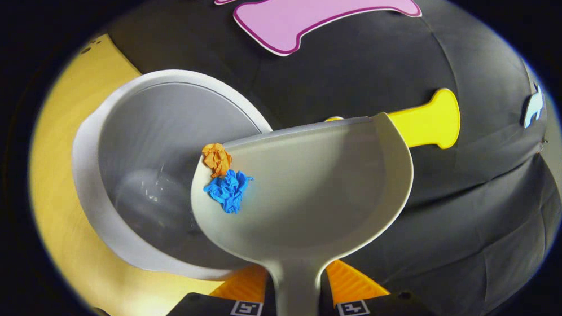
Query: Which is farther out, the spot at (239, 203) or the spot at (400, 206)?
Result: The spot at (239, 203) is the more distant one.
Query: How far away from the viewer does the spot at (336, 157) sit?
Result: Around 17.3 cm.
Query: Can you tell how far the spot at (316, 152) is from the camera?
Result: Depth: 18.1 cm.
Query: Depth of the spot at (377, 124) from the viewer?
Result: It's roughly 17.2 cm from the lens.
Query: I need to know if the spot at (263, 157) is closer than 10 cm to the camera. True or false?
Result: false
Query: The spot at (245, 200) closer than 10 cm to the lens? True or false?
Result: false
